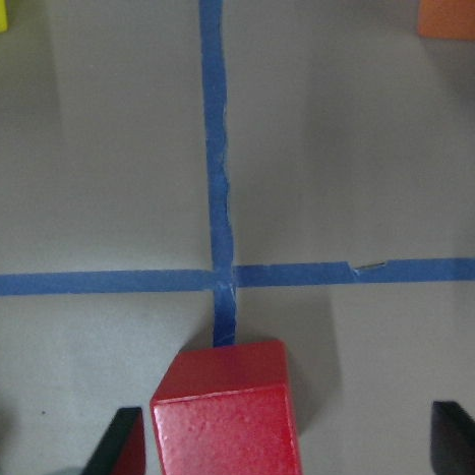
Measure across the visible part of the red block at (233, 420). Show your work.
Actual size ≈ 4.9 cm
Endpoints: (156, 431), (293, 413)
Apparent size = sqrt((293 - 156)^2 + (431 - 413)^2) = 138 px
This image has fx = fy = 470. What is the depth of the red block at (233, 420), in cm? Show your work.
Distance from the camera = focal length * actual size / apparent size = 470 * 4.9 / 138 = 16.7 cm
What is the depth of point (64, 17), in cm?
19.6
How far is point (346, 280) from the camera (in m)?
0.204
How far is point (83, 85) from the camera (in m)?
0.199
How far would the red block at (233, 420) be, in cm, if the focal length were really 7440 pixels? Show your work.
Distance from the camera = focal length * actual size / apparent size = 7440 * 4.9 / 138 = 264.2 cm
